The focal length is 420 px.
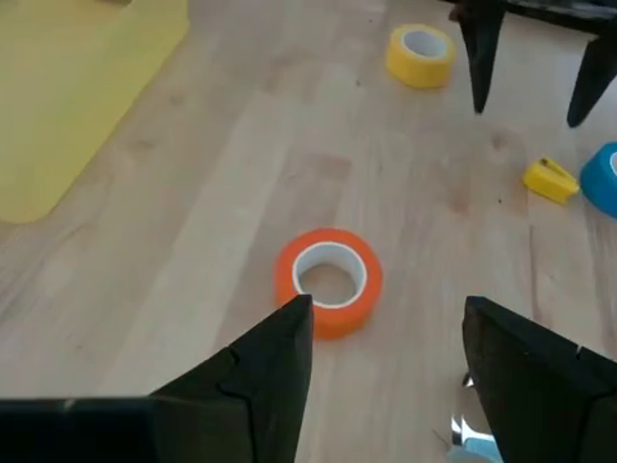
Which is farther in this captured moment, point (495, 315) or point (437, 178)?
point (437, 178)

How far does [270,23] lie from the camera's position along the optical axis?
0.41m

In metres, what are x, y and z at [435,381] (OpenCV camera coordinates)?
(0.072, 0.086, 0.231)

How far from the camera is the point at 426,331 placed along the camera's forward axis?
0.25 metres

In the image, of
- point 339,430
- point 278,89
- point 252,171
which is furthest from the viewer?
point 278,89

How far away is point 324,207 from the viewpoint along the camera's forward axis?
293 millimetres

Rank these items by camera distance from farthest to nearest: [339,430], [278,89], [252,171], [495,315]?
1. [278,89]
2. [252,171]
3. [339,430]
4. [495,315]

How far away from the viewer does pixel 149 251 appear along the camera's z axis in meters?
0.27

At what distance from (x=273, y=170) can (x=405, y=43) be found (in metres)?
0.18

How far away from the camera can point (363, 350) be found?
23.9cm

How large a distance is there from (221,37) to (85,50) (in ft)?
0.37

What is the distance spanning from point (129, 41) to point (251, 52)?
111mm

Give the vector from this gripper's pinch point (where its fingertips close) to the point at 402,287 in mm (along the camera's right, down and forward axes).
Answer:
(41, 16, 154)

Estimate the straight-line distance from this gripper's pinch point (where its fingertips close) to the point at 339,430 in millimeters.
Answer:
137

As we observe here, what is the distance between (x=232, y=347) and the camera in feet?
0.25

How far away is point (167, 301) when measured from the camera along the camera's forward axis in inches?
9.86

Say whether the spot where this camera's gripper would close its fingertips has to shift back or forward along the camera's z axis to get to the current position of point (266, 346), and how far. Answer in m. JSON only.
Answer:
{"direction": "back", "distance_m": 0.031}

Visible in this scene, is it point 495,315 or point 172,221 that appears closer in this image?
point 495,315

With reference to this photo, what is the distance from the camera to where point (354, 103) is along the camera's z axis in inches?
13.91

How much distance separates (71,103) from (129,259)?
100mm

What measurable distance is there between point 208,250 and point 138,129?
12.0cm

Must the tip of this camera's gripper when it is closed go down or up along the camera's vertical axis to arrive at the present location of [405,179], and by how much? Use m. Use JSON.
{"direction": "up", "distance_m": 0.060}

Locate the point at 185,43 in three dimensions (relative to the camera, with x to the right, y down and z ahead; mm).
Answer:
(-108, -167, 381)

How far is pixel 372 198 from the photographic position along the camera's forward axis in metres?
0.30

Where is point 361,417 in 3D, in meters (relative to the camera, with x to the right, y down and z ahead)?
(0.029, 0.100, 0.220)

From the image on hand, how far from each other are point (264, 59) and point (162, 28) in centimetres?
8.4

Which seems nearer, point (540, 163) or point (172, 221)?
point (172, 221)
